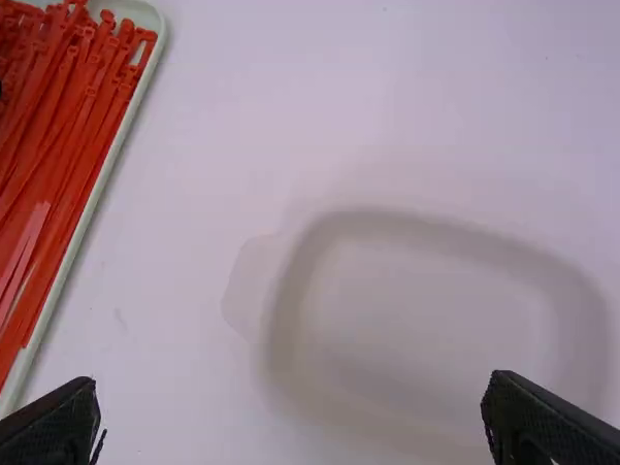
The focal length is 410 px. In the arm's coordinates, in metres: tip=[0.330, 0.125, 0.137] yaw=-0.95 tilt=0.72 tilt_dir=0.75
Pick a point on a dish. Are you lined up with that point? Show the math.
Dish: pixel (424, 317)
Where the gripper would land, going straight down: (326, 372)
Offset right in the image ≈ 0.065 m
Offset up in the image ≈ 0.034 m
Image right, in the arm's axes = (cos(yaw), sin(yaw)) = (cos(-0.95), sin(-0.95)) = (0.582, -0.813)
Image up, in the arm's axes = (-sin(yaw), cos(yaw)) = (0.813, 0.582)
Move = offset right * image right + offset up * image up = 0.065 * (0.582, -0.813) + 0.034 * (0.813, 0.582) = (0.065, -0.033) m
Target = tip + move = (0.330, 0.125) + (0.065, -0.033) = (0.395, 0.092) m
Distance to move = sqrt(0.065^2 + (-0.033)^2) = 0.073 m
Lined up (within 0.02 m)? 0.073 >= 0.02, so no
